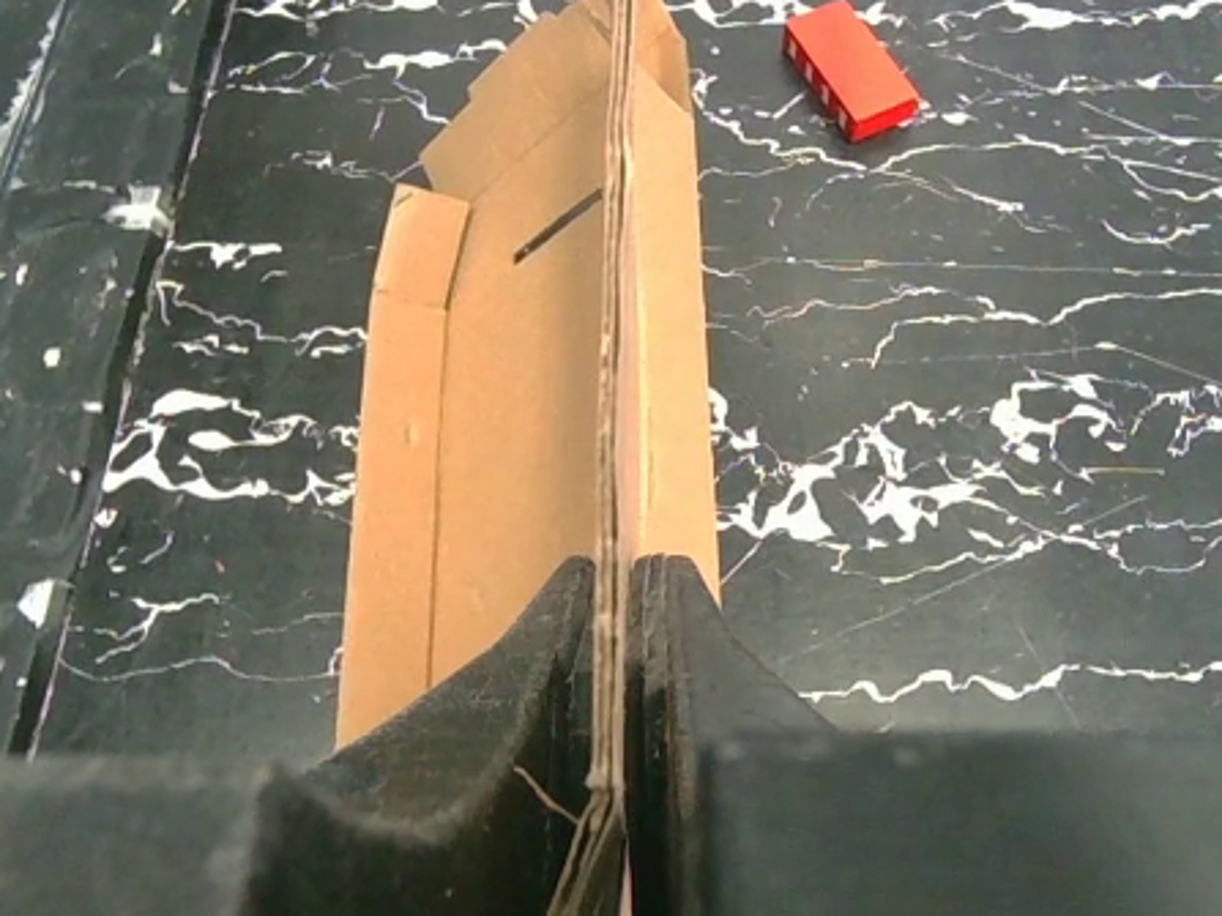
Q: right or left: where does the red block at column 854, row 69 have to go to get to the tray at column 460, row 425?
A: Left.
Q: Suppose the fingers open to 0.02 metres. Is the red block at column 854, row 69 narrow enough to slip between them? Yes or no?
A: No.
Q: With the red block at column 854, row 69 as the fixed target, is the tray at column 460, row 425 moved down or up in the image?
A: Up.
